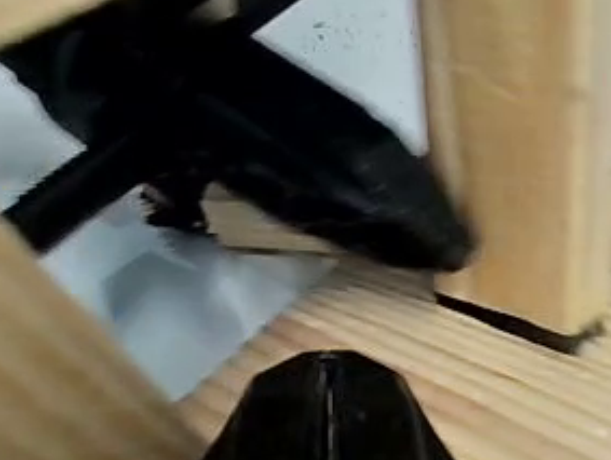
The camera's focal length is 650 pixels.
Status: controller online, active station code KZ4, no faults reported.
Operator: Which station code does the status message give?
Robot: KZ4
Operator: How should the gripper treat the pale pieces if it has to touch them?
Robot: Gently, without scraping the surface.
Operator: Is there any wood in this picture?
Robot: Yes, there is.
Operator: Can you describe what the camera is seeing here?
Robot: A blurry close-up shows light-coloured wooden pieces around a dark black shape and some pale grey-white surfaces, with a black gripper tip at the bottom edge.
Operator: the depth at the point seen at x=527, y=59, in cm? Round it.
Robot: 12cm
